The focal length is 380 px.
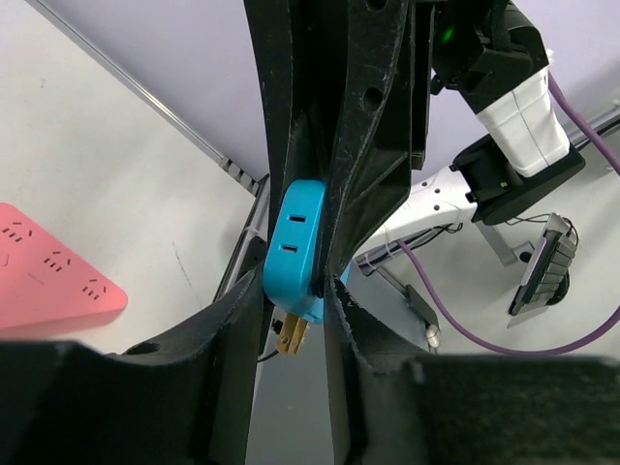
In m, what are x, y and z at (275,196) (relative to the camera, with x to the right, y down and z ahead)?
(-0.014, -0.016, 0.159)

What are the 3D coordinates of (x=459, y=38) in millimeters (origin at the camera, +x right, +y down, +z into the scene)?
(95, -124, 236)

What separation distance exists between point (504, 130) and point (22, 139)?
510mm

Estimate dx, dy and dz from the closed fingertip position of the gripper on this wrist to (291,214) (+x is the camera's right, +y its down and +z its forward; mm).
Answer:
(-1, -26, 1)

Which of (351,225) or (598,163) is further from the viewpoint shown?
(598,163)

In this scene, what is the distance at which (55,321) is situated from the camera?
0.328 meters

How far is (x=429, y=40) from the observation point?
157 millimetres

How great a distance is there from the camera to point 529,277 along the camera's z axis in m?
0.580

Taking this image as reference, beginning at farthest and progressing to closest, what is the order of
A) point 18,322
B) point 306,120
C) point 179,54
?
point 179,54 → point 18,322 → point 306,120

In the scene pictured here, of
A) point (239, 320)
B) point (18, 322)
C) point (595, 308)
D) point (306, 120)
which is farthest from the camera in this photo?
point (595, 308)

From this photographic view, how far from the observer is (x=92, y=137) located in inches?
19.78

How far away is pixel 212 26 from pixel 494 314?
100.5 centimetres

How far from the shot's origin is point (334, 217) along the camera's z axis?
14.9cm

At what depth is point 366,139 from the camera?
0.468 ft

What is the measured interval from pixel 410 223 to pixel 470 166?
0.103 m

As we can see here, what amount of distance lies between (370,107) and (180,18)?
60.3 centimetres

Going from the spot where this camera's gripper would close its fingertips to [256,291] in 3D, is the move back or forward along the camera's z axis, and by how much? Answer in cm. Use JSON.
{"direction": "back", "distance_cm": 2.4}

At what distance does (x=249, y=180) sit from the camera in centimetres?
75.3

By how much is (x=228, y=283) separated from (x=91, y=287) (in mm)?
201

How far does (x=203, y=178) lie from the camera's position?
24.75 inches

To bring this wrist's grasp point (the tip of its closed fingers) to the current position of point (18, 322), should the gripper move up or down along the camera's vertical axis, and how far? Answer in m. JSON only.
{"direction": "down", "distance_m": 0.052}

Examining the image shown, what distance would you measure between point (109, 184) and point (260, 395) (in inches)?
13.09

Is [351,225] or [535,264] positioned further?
[535,264]

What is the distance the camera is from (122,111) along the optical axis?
1.873 feet

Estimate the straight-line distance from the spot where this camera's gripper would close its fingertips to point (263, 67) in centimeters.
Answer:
8.5

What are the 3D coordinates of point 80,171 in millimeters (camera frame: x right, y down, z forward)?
(-280, -78, 462)

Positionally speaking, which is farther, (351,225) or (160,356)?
(351,225)
